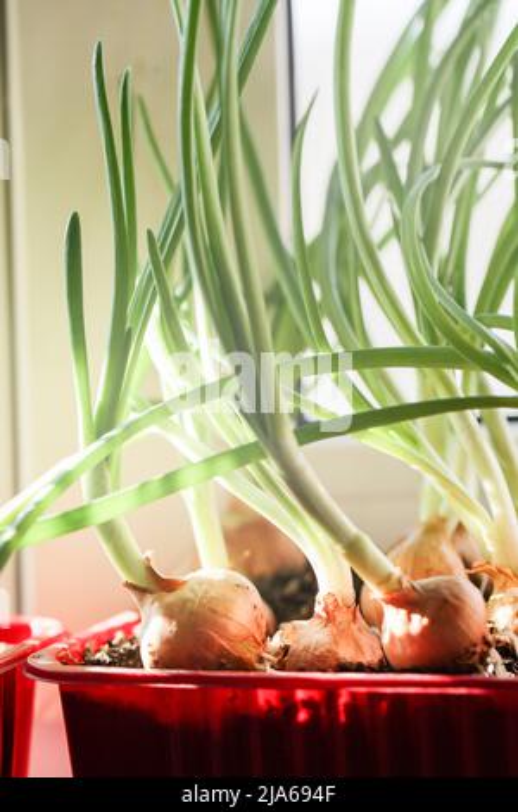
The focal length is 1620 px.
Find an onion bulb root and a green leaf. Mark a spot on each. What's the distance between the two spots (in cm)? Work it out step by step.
Onion bulb root: at (202, 622), depth ≈ 69.7 cm
Green leaf: at (78, 325), depth ≈ 72.7 cm
Difference in the image plane ≈ 14.2 cm
Depth difference = 72.7 − 69.7 = 3.0 cm
Straight-line distance = √(difference in the image plane² + depth difference²) = √(14.2² + 3.0²) = 14.5 cm
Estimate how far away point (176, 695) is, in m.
0.686
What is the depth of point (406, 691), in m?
0.667
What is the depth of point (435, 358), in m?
0.720
